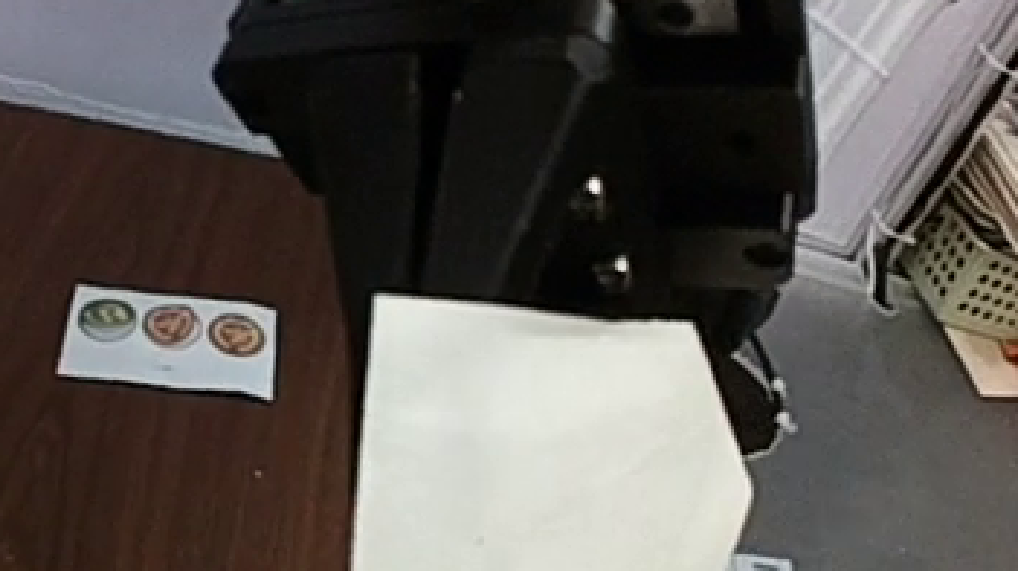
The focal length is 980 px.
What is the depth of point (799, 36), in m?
0.137
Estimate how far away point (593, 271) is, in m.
0.158
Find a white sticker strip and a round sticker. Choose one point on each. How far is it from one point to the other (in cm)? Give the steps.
White sticker strip: at (126, 337), depth ≈ 50.2 cm
Round sticker: at (236, 331), depth ≈ 53.0 cm
Difference across the image ≈ 5.5 cm
Depth difference = 53.0 − 50.2 = 2.8 cm
Total distance = √(difference across the image² + depth difference²) = √(5.5² + 2.8²) = 6.2 cm
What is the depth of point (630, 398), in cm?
16.0
